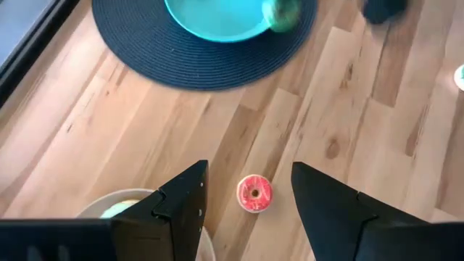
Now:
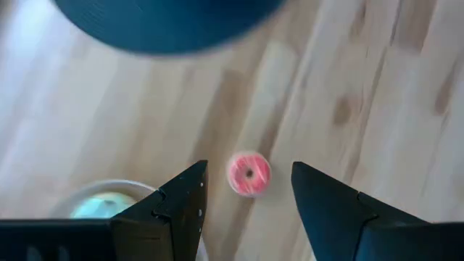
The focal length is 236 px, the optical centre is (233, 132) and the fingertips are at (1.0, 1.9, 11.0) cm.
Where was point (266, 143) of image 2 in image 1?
[270, 170]
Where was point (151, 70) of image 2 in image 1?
[177, 102]
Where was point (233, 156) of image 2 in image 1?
[242, 178]
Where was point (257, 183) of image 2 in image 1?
[262, 201]
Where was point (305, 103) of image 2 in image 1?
[303, 138]
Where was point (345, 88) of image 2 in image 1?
[335, 128]
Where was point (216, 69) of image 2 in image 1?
[232, 105]
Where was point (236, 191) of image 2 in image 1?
[244, 207]
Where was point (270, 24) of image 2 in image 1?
[278, 74]
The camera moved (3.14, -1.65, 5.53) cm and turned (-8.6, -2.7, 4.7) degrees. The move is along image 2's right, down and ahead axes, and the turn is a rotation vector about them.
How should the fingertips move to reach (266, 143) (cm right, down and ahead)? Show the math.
Match in image 1: (270, 170)
Lens distortion: small
Corrected for the turn = (270, 170) rotated by (8.6, 2.7, -4.7) degrees = (283, 131)
Parallax in x = 283 - 266 = 17 px
Pixels from centre = 283 - 233 = 50 px
Depth = (focal length * move right - pixels from centre * move ahead) / parallax = (236 * 3.14 - 50 * 5.53) / 17 = (741.04 - 276.5) / 17 = 464.54 / 17 = 27.3 cm
Right of the camera = (x - centre x) * depth / focal length = (266 - 233) * 27.3 / 236 = 3.8 cm
Down from the camera = (y - centre y) * depth / focal length = (143 - 132) * 27.3 / 236 = 1.3 cm
From the fingertips = (right, down, depth) - fingertips = (3.8, 1.3, 27.3) - (1.0, 1.9, 11.0) = (2.8, -0.6, 16.3) cm
Is that point where the fingertips would close? no
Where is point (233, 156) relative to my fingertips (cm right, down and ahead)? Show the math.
Match in image 1: (242, 178)
Lens distortion: small
Corrected for the turn = (242, 178) rotated by (8.6, 2.7, -4.7) degrees = (255, 141)
Parallax in x = 255 - 233 = 22 px
Pixels from centre = 255 - 233 = 22 px
Depth = (focal length * move right - pixels from centre * move ahead) / parallax = (236 * 3.14 - 22 * 5.53) / 22 = (741.04 - 121.66) / 22 = 619.38 / 22 = 28.2 cm
Right of the camera = (x - centre x) * depth / focal length = (233 - 233) * 28.2 / 236 = 0.0 cm
Down from the camera = (y - centre y) * depth / focal length = (156 - 132) * 28.2 / 236 = 2.9 cm
From the fingertips = (right, down, depth) - fingertips = (0.0, 2.9, 28.2) - (1.0, 1.9, 11.0) = (-1.0, 1.0, 17.2) cm
Is that point where the fingertips would close? no
